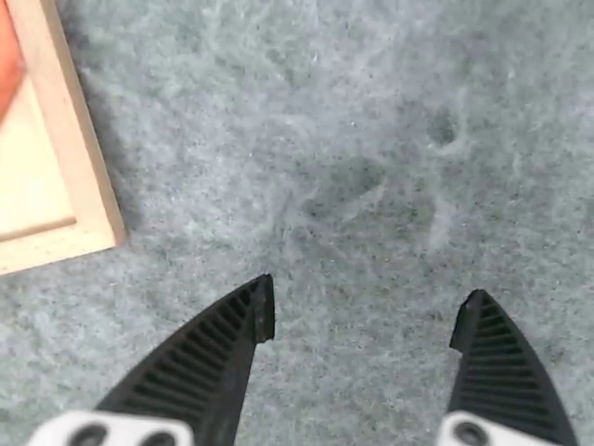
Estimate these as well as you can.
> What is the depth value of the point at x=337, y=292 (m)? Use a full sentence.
The point at x=337, y=292 is at a depth of 0.145 m.
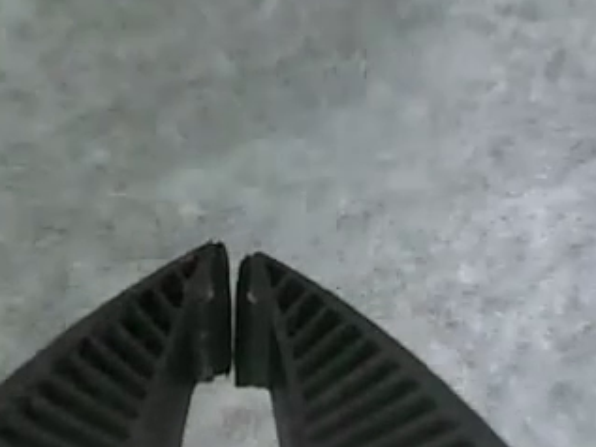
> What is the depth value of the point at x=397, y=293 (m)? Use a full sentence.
The point at x=397, y=293 is at a depth of 0.162 m.
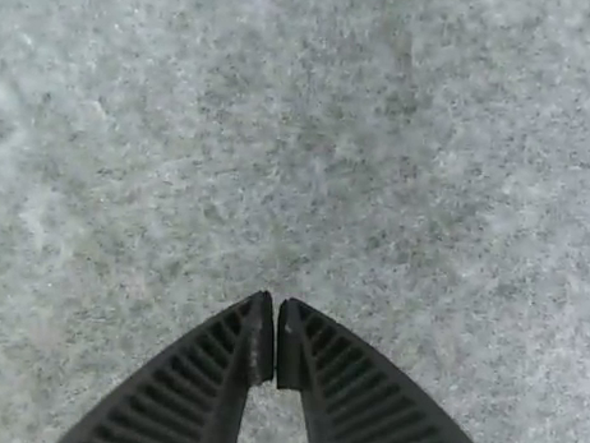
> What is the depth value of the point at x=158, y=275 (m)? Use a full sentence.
The point at x=158, y=275 is at a depth of 0.171 m.
